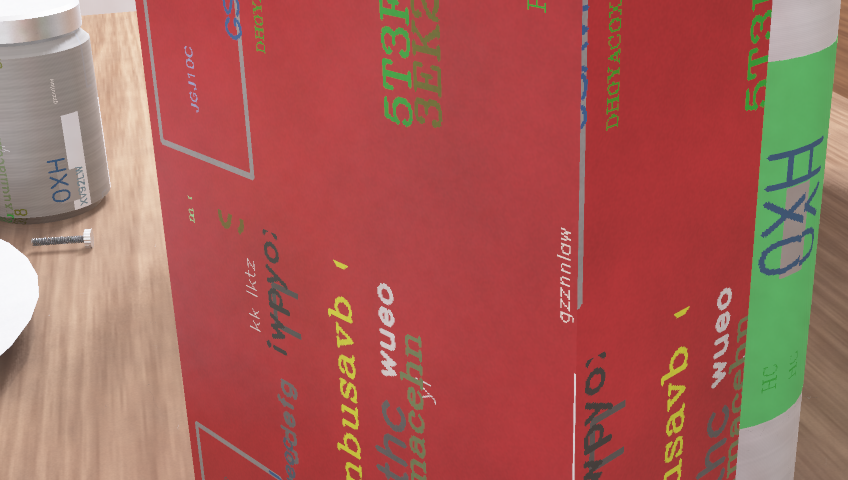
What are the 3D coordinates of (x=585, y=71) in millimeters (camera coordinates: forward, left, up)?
(223, -29, 30)

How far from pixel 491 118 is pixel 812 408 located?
254mm

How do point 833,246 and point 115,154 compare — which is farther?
point 115,154

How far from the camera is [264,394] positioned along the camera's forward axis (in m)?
0.343

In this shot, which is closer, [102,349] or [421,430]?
[421,430]

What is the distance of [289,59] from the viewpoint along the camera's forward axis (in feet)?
0.943

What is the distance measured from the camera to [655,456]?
0.276m

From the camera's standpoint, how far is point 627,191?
0.792 ft

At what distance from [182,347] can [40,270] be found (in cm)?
23.8

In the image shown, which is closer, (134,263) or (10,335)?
(10,335)

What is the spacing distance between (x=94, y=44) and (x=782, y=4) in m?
0.777

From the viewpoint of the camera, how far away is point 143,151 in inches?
29.18

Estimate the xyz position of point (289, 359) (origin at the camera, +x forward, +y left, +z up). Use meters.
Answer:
(0.327, 0.036, -0.032)

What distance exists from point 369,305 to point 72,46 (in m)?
0.379

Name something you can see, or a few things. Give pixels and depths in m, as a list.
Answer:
- bolt [67, 239]: 0.602 m

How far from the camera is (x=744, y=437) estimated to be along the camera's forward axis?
1.190ft

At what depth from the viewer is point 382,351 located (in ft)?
0.964

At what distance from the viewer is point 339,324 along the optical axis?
0.998 ft
